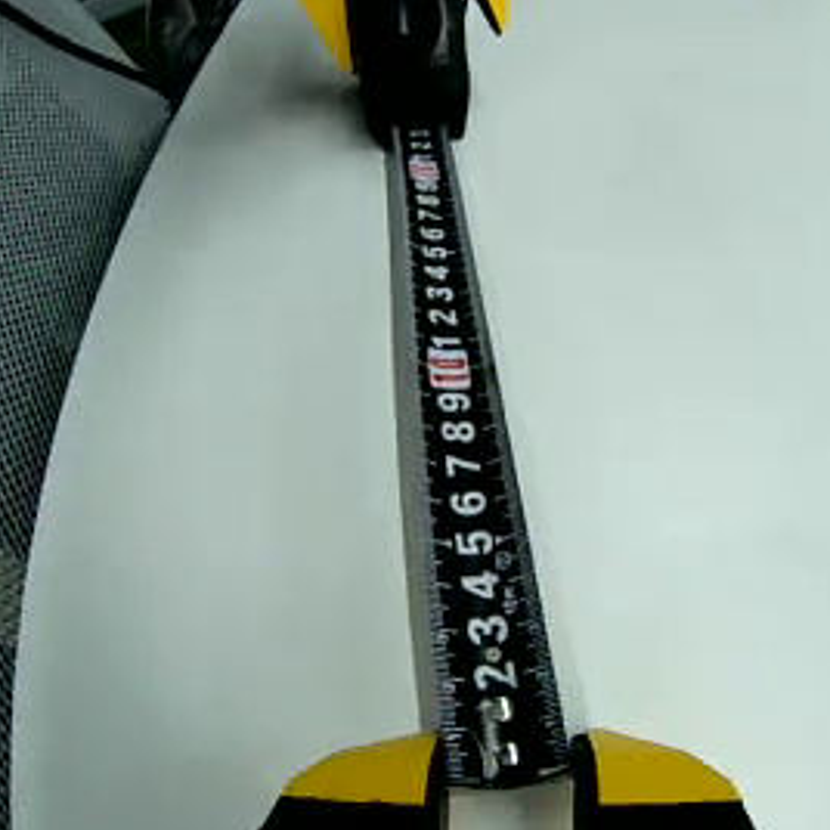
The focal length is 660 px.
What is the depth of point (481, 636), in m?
0.132
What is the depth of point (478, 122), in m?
0.266
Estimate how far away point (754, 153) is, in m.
0.254
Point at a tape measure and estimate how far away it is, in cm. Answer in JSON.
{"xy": [500, 723], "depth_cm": 11.8}
